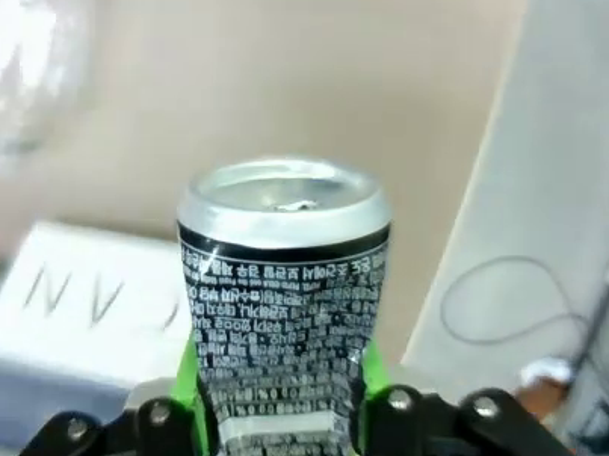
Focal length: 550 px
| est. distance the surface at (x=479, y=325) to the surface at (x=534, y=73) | 0.660 m |
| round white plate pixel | not in frame |
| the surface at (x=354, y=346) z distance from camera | 0.119 m |
